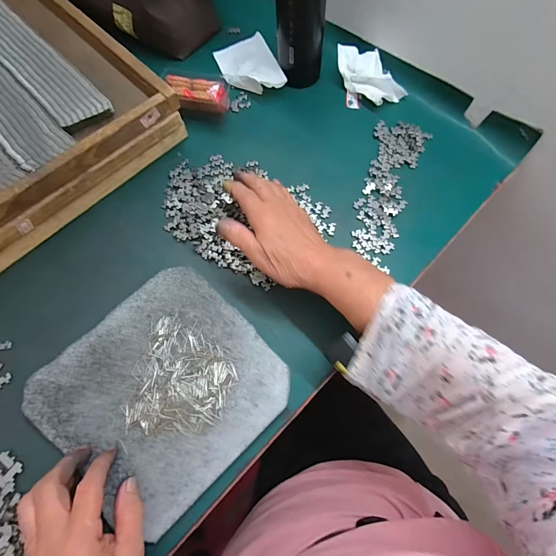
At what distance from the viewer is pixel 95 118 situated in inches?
15.81

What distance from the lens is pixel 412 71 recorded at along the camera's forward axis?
48.2 centimetres

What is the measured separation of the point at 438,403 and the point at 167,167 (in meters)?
0.426

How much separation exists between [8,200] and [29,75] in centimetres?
19.2

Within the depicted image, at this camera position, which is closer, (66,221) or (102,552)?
(102,552)

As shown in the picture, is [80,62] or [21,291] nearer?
[21,291]

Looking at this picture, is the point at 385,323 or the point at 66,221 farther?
the point at 66,221

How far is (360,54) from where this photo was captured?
1.622ft

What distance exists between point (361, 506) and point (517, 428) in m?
0.168

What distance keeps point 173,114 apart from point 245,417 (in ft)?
1.224

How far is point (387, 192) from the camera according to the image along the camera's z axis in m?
0.431

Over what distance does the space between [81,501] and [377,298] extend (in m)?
0.302

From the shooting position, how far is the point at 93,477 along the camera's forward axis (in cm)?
28.6

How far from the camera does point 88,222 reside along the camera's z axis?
0.428m

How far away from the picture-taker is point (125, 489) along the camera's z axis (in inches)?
11.66

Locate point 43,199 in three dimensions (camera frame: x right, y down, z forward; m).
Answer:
(-0.267, -0.089, 0.374)

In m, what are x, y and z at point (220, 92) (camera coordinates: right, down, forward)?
(-0.078, -0.252, 0.447)

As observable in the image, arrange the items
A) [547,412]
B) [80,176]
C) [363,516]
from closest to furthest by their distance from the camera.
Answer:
1. [547,412]
2. [363,516]
3. [80,176]

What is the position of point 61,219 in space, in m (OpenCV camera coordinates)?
(-0.274, -0.074, 0.415)

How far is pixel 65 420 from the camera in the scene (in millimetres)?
333

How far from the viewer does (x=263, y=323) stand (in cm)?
36.7

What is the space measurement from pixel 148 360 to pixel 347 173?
342 millimetres

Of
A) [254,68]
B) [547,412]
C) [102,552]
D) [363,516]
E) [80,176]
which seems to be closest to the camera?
[547,412]
